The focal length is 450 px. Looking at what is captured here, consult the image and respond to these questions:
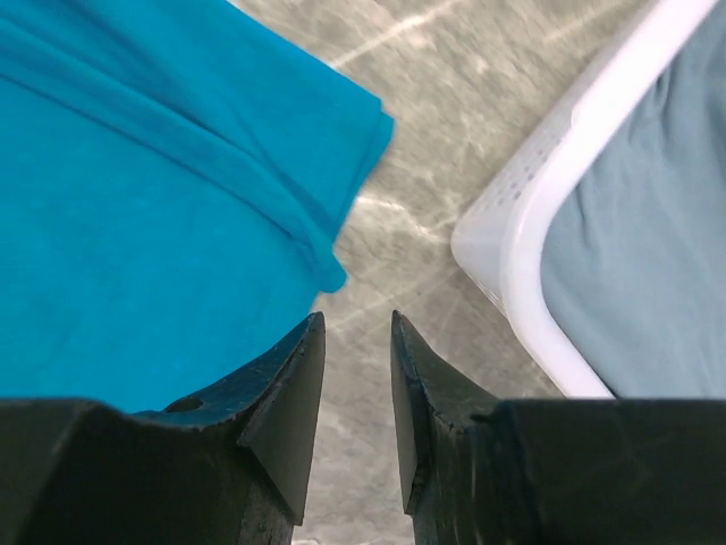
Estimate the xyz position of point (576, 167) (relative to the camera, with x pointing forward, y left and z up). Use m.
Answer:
(0.138, -0.064, 0.032)

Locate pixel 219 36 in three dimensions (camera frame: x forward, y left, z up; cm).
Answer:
(18.0, 6.2, 9.5)

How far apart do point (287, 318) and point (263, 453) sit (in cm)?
14.7

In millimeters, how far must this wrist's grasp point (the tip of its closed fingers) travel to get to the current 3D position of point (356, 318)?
81

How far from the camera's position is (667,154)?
0.272m

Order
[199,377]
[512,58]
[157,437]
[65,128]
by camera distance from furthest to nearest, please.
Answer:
[512,58] → [199,377] → [65,128] → [157,437]

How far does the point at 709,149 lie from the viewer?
0.273 m

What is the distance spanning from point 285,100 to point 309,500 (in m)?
0.198

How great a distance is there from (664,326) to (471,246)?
17.5cm

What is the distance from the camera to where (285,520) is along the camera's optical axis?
3.39 inches

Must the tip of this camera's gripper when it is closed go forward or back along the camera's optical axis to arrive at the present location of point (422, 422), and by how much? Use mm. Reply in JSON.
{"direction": "back", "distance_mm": 86}

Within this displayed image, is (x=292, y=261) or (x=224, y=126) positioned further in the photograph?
(x=292, y=261)

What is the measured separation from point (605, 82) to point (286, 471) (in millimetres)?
145

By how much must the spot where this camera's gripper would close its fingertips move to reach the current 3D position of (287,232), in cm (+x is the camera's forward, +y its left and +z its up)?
(5.9, 3.4, 3.6)

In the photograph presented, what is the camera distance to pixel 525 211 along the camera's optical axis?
133 mm

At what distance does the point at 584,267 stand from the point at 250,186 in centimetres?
18.5

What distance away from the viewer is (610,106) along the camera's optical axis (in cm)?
14.1

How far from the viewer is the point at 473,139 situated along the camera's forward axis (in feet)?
0.803

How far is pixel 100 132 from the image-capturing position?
0.578 feet

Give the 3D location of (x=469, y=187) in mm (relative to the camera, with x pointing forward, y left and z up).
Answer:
(247, -54, 45)

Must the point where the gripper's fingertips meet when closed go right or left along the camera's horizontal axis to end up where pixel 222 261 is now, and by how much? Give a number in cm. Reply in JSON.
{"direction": "left", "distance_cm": 6.1}

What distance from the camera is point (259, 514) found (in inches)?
2.77

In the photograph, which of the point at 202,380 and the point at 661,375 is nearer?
the point at 202,380

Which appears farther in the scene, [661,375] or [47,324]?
[661,375]

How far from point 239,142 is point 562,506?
18.4 cm

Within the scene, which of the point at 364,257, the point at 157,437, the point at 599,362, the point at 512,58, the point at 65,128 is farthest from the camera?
the point at 599,362

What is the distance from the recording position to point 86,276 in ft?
0.592
